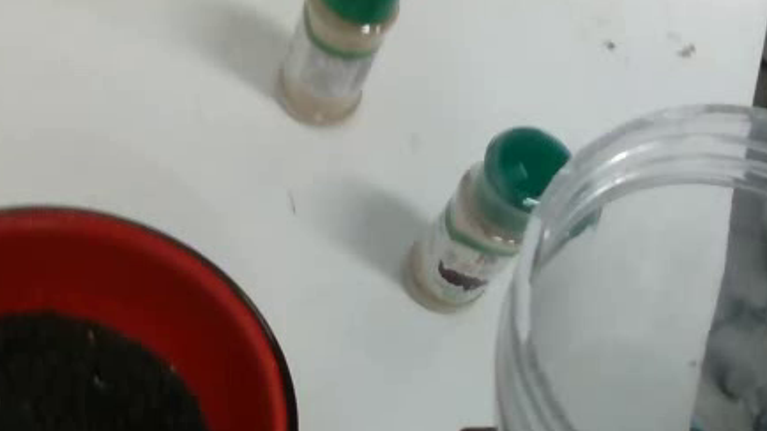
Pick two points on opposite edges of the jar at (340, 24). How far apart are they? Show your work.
True span ≈ 3.3 cm
Edge pixels: (302, 13), (381, 36)
Span in pixels = √((381 - 302)² + (36 - 13)²) = 82 px
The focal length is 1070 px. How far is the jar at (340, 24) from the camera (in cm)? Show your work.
Distance = focal length · true span / span in pixels = 1070 · 3.3 / 82 = 43.1 cm
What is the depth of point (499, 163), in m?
0.388
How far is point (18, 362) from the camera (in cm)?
37.5
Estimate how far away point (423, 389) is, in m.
0.461
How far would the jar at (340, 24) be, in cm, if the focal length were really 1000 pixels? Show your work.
Distance = focal length · true span / span in pixels = 1000 · 3.3 / 82 = 40.2 cm
